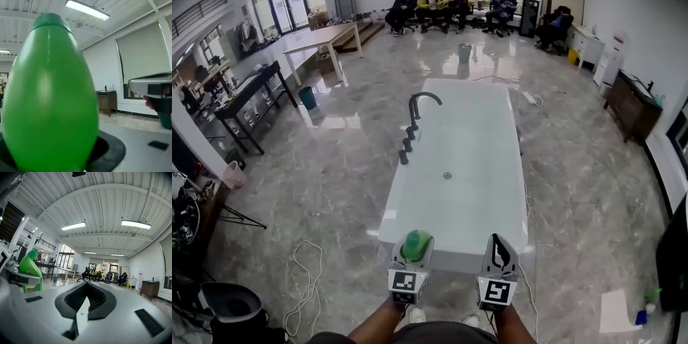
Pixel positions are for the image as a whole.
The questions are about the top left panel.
What is the true 3D distance from the spot at (14, 39) to the spot at (106, 95), in m? Return JSON.

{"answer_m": 4.15}

What is the true 3D distance from the spot at (22, 39) to the spot at (33, 13), in m? Return JSON.

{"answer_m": 1.70}

What is the true 3D distance from the spot at (116, 103) to the spot at (104, 2), in m? Return JSON.

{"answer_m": 3.34}

depth of the spot at (14, 39)
Measure in m. Return JSON.

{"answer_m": 2.72}

